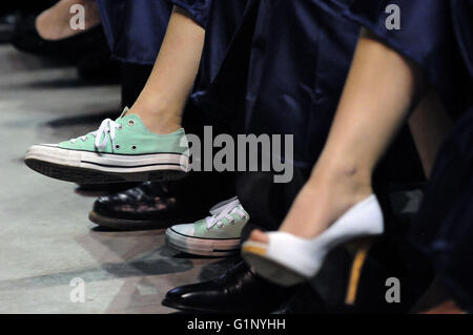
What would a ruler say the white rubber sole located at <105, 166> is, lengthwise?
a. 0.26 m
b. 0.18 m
a
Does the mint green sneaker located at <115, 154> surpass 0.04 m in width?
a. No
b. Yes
b
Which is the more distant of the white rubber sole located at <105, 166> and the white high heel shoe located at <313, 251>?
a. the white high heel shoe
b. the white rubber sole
b
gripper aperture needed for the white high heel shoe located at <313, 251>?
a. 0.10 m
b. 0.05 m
a
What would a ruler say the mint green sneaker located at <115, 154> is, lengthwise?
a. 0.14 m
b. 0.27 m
b
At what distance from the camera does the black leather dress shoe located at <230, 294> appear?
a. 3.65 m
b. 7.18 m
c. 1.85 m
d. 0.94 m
c
